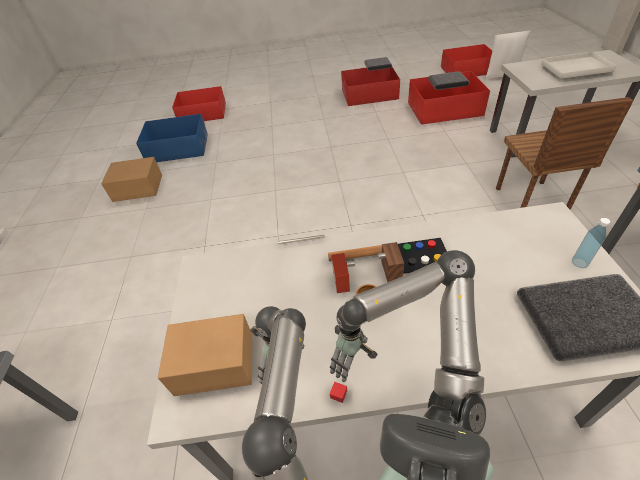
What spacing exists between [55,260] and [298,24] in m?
5.017

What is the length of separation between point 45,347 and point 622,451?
3.411 meters

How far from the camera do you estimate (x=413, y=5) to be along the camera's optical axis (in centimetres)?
612.7

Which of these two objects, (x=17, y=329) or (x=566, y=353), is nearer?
(x=566, y=353)

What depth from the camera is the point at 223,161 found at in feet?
13.041

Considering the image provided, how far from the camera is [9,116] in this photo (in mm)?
4997

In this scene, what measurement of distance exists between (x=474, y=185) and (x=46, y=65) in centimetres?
649.9

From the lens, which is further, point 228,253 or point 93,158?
point 93,158

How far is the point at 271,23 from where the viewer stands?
6078mm

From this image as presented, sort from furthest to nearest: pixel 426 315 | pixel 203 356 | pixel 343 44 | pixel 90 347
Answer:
pixel 343 44, pixel 90 347, pixel 426 315, pixel 203 356

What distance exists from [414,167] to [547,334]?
7.879 ft

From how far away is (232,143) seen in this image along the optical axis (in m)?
4.208

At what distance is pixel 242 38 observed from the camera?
6.184m

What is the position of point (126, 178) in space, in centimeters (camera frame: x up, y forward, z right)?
(56.3, 351.9, -177.1)

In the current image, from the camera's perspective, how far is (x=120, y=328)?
8.658 feet

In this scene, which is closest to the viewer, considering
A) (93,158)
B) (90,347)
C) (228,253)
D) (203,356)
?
(203,356)

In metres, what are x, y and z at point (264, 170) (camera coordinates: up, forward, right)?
(0.686, 3.799, -0.548)

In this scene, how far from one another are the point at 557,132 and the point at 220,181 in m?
2.794

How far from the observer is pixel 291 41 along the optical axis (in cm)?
627.2

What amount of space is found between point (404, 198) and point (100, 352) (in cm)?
255.9

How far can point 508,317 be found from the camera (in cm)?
156.9

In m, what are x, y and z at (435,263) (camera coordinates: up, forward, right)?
(-0.061, 1.002, 0.301)

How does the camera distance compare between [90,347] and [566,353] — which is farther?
[90,347]
